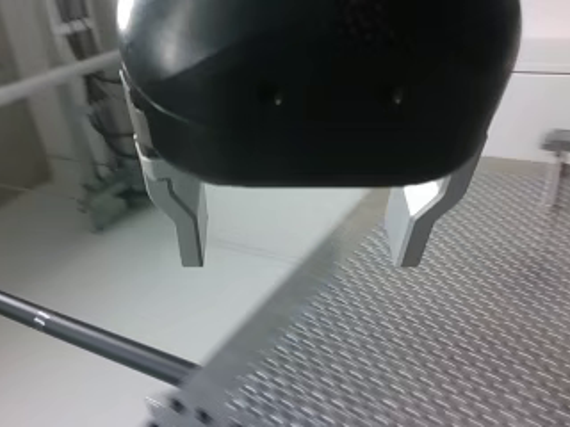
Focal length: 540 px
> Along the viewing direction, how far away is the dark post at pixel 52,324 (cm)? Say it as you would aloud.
sixty-six centimetres
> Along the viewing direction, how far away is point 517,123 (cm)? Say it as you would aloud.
ninety-seven centimetres
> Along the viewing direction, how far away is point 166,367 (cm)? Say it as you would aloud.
fifty-seven centimetres
